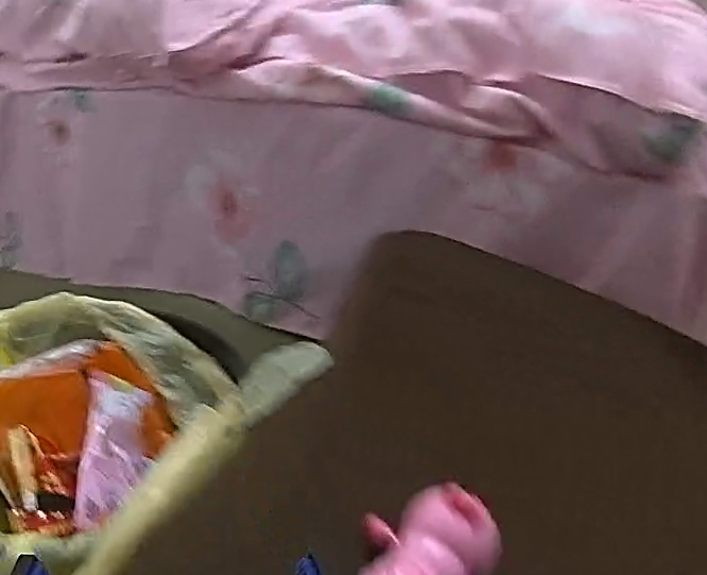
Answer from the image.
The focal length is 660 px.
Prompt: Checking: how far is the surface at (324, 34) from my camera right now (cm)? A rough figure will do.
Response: 62 cm.

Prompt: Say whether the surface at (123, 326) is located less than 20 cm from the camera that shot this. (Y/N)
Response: N.

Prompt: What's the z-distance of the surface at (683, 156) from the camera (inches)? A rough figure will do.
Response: 17 in.

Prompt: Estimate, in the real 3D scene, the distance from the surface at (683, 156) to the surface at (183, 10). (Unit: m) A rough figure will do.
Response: 0.46 m.

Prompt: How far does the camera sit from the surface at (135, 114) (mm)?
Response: 733 mm.

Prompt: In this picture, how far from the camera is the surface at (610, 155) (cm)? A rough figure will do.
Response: 47 cm.

